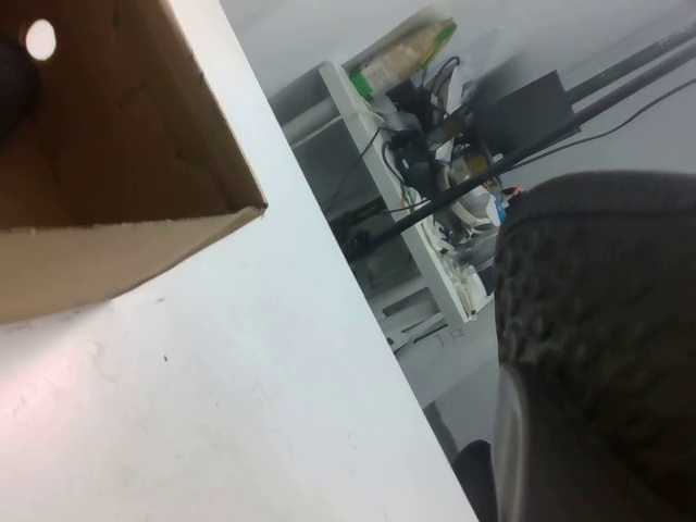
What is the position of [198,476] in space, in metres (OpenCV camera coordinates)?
(-0.094, 0.131, 0.430)

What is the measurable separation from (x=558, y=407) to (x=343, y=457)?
52.4 cm

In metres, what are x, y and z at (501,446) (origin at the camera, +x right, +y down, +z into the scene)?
(0.019, 0.021, 0.082)

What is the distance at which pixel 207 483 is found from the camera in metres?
0.434

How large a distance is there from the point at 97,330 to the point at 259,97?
500 mm

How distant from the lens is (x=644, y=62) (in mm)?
1985

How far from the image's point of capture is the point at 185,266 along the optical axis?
527 millimetres

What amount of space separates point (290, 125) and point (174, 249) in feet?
3.321

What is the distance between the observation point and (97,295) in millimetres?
399

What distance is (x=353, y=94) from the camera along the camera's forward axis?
132.2 centimetres

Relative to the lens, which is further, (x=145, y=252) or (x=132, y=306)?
(x=132, y=306)

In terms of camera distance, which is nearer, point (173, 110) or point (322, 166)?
point (173, 110)

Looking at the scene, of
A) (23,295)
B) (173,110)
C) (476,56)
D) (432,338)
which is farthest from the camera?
(432,338)

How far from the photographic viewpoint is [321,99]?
139.6 cm

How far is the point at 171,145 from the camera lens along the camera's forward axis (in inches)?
15.89

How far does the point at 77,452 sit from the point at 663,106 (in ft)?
6.340

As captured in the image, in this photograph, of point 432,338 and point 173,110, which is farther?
point 432,338

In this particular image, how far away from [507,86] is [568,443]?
2.001 m

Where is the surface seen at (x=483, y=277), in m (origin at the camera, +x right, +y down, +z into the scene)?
(0.315, 0.005, 1.489)

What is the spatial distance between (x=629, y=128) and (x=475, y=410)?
1.182 metres

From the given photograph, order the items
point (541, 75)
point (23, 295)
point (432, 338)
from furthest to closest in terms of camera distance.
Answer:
point (432, 338)
point (541, 75)
point (23, 295)

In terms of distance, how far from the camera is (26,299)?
12.87 inches

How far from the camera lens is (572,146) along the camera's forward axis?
200.3 centimetres
